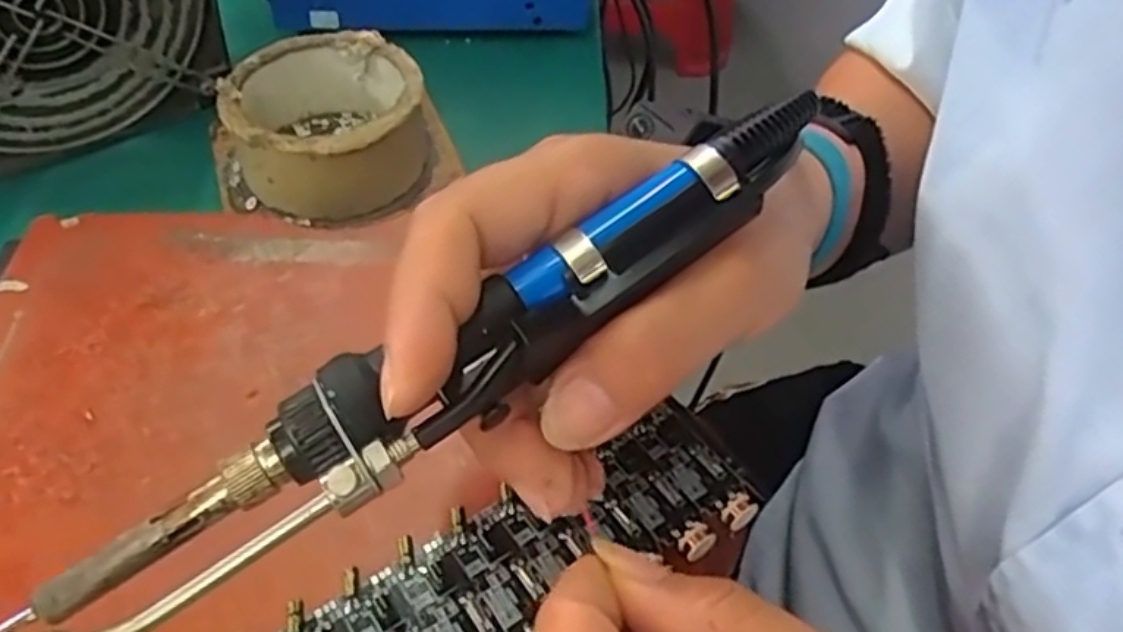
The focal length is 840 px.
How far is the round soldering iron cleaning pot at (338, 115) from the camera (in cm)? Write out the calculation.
Endpoints: (219, 136), (449, 137)
Actual size: about 10.5 cm
Size in pixels = sqrt((449 - 219)^2 + (137 - 136)^2) = 230 px
Distance = focal length * actual size / size in pixels = 840 * 10.5 / 230 = 38.3 cm
